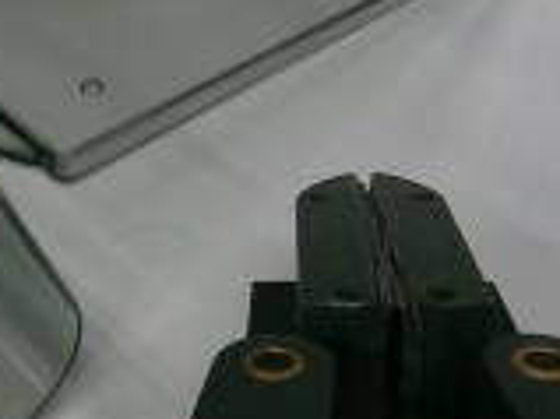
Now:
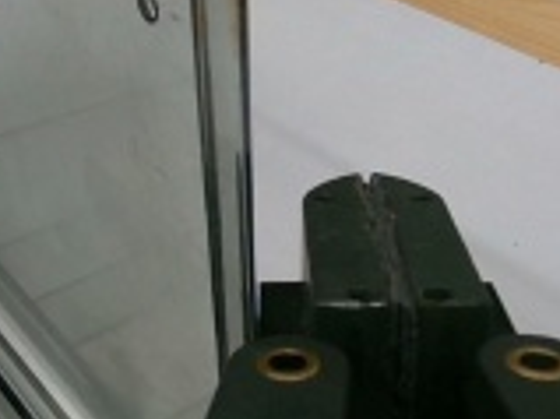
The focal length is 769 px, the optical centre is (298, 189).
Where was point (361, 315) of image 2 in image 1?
on the gripper
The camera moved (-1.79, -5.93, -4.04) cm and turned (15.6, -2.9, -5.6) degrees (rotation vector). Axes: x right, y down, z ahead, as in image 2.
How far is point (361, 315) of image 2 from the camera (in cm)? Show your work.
In image 1: it moves with the camera, so can't triangulate
Depth ≈ 7.3 cm
